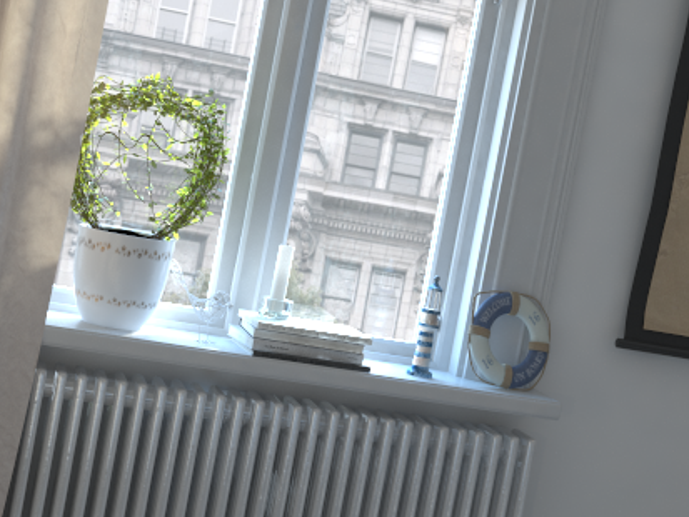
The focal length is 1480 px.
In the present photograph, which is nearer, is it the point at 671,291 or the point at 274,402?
the point at 274,402

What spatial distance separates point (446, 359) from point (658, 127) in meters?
0.76

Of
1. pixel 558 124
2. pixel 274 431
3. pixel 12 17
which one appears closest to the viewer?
pixel 12 17

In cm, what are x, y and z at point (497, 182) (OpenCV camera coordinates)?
(37, -18, 350)

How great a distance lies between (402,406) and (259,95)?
2.64 ft

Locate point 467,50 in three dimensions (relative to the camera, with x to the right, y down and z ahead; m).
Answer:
(0.30, -0.51, 3.58)

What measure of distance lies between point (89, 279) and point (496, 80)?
42.7 inches

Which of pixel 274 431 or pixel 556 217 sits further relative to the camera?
pixel 556 217

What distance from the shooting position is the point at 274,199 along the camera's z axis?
3460 mm

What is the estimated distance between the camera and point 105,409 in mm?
3343

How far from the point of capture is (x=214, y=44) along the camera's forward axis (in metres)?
3.44

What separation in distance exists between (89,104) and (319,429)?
893 millimetres

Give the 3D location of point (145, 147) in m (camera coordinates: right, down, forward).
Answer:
(-0.44, -0.25, 3.33)

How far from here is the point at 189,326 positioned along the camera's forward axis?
344 centimetres

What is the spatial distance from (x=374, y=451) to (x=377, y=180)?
2.12 ft

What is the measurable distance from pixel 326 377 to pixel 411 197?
56cm

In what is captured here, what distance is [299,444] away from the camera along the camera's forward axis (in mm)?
3378

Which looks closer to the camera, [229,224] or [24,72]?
[24,72]

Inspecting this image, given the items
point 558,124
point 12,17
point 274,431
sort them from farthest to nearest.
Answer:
point 558,124
point 274,431
point 12,17

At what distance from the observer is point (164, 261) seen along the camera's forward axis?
3.27 meters

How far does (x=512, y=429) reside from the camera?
139 inches

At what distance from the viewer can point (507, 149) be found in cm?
348

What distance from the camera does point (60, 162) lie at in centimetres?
306
